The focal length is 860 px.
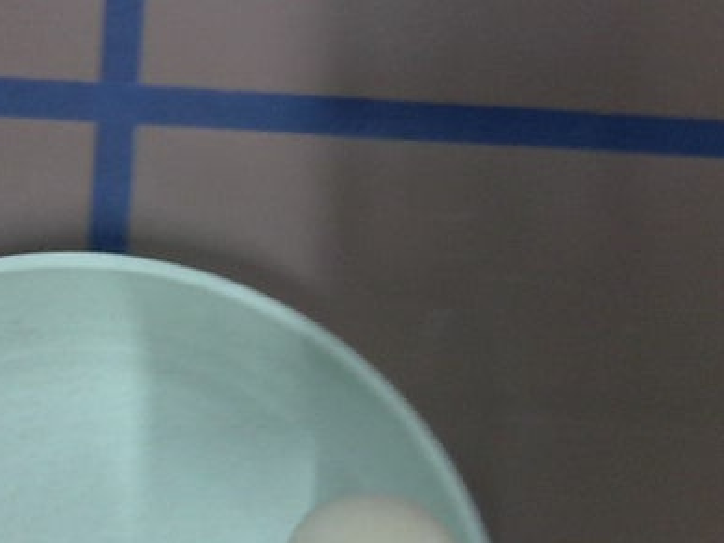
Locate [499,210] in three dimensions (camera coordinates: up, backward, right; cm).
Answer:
(1.5, -22.1, 3.4)

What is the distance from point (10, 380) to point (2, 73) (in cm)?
7.5

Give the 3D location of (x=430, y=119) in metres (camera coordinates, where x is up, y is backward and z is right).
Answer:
(0.038, -0.219, 0.017)

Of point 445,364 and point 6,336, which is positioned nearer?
point 6,336

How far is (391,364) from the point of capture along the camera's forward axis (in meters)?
0.216

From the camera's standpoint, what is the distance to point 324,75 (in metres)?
0.216

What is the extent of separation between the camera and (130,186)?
208 millimetres

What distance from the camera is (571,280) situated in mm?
223

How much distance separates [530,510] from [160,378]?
99mm

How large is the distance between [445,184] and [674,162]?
2.36 inches

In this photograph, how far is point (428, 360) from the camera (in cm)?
21.7

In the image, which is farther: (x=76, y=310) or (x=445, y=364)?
(x=445, y=364)

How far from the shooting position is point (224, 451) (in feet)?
0.673

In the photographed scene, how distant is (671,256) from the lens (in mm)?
227

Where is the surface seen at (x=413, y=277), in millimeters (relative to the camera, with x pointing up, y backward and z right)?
(-1, -217, 13)

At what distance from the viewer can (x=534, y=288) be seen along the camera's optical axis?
0.727 feet

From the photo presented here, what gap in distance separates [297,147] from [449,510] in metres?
0.094

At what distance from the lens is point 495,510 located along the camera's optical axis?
219 mm

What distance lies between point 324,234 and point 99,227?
2.20 inches

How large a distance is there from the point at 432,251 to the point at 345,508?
0.086 meters
